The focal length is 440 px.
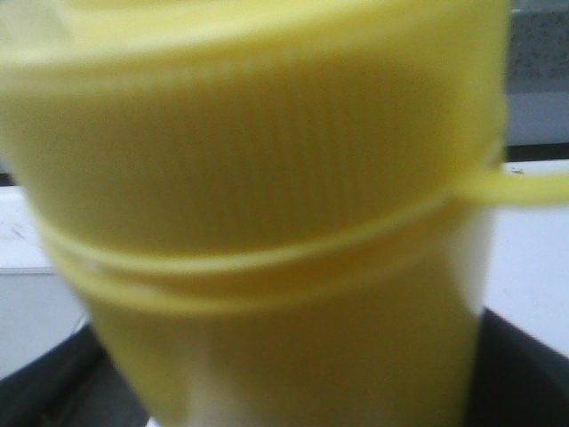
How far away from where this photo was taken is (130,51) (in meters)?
0.223

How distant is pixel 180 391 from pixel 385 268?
4.17 inches

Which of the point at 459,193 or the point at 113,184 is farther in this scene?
the point at 459,193

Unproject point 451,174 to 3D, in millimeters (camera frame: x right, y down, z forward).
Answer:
(88, -15, 229)

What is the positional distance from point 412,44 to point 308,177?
77 mm

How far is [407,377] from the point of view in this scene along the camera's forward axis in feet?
0.289

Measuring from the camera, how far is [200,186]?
200mm

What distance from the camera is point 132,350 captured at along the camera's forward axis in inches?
3.99

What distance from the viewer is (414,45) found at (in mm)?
202

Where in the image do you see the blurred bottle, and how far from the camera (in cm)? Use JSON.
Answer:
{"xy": [267, 178], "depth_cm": 19.6}

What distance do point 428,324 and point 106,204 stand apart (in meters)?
0.172

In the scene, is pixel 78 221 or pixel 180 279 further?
pixel 78 221

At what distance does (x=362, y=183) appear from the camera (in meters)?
0.201

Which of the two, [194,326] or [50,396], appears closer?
[50,396]

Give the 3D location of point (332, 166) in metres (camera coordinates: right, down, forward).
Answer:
(0.023, -0.017, 0.198)

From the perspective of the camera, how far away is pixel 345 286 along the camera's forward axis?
16.7cm

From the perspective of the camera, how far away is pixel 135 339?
102mm

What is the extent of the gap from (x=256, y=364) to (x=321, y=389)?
16 millimetres
